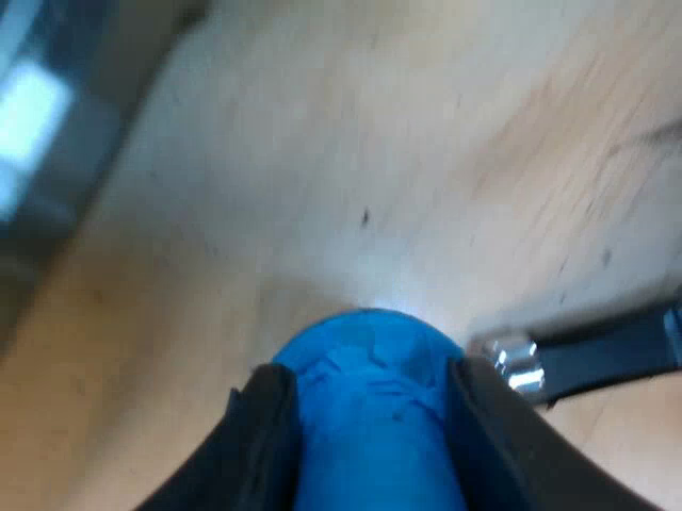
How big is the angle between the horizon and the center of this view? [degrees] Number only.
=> 83
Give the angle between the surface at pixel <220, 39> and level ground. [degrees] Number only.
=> 0
